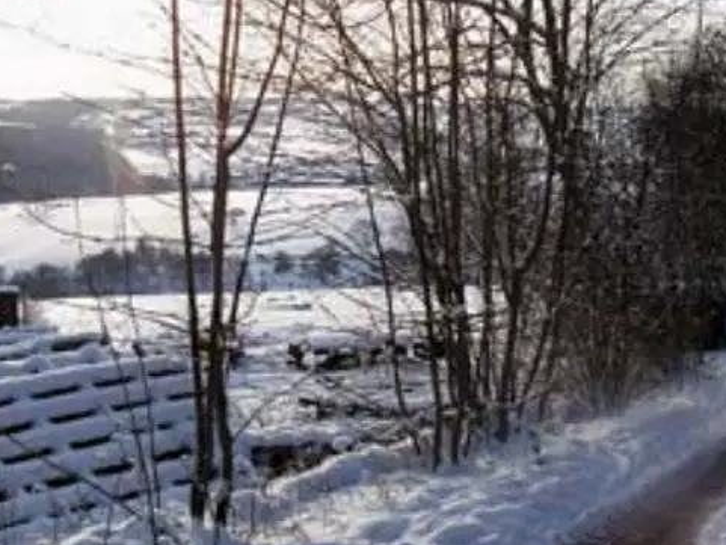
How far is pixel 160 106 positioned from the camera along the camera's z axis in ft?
28.3

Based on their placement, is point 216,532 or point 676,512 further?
point 676,512

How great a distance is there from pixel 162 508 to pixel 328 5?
14.5 feet

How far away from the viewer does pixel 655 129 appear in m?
20.5

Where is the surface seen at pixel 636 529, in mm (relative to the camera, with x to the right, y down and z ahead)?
(1860, 1748, 9251)

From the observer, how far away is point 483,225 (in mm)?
13076

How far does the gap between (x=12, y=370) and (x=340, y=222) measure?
5.82 meters

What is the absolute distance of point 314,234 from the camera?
479 inches

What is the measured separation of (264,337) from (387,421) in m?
2.44

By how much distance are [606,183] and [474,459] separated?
5.66 m

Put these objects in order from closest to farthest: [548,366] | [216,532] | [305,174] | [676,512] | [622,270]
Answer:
[216,532] → [676,512] → [305,174] → [548,366] → [622,270]

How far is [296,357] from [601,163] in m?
5.37

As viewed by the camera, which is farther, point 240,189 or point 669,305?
point 669,305

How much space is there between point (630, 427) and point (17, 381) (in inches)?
277

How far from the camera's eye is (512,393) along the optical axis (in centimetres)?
1342

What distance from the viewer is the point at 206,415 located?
8.38 metres

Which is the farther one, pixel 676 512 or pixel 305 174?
pixel 305 174

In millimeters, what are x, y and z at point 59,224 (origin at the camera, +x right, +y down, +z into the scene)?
(-1910, -305, 8709)

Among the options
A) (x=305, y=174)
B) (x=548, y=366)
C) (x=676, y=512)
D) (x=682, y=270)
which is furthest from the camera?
(x=682, y=270)

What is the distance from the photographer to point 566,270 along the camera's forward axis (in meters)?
14.6

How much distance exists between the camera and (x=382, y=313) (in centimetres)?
1242

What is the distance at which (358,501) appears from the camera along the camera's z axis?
9.96 m

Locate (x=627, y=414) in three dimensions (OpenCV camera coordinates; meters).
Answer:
(3.07, 1.65, 15.81)
